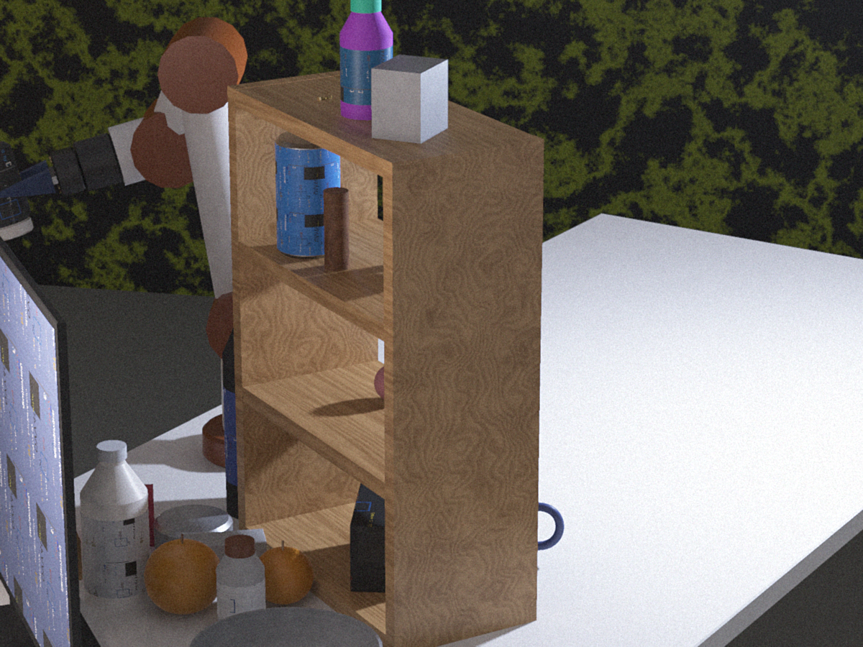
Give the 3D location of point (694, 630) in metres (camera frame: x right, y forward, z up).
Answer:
(0.266, 2.608, -0.311)

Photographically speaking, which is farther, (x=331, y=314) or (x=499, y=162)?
(x=331, y=314)

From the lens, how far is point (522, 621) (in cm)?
262.1

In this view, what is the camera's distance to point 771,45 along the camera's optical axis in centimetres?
579.3

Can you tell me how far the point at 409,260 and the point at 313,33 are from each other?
143.50 inches

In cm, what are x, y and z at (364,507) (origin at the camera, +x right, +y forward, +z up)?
(-7.0, 267.3, -19.0)

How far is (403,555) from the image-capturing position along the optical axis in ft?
8.266

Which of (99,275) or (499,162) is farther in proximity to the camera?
(99,275)

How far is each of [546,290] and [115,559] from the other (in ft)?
3.780

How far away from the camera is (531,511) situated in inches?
101.81

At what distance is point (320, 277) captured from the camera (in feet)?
8.489

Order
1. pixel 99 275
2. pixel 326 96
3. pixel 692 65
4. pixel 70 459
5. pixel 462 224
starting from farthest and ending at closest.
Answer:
pixel 99 275 > pixel 692 65 > pixel 326 96 > pixel 462 224 > pixel 70 459

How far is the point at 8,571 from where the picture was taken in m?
2.479

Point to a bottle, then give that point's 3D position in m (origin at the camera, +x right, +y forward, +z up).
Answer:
(114,533), at (-0.322, 2.620, -0.213)

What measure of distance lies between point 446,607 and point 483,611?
0.149ft

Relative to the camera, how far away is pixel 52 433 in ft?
7.213

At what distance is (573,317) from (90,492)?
3.510 feet

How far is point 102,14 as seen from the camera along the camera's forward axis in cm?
610.3
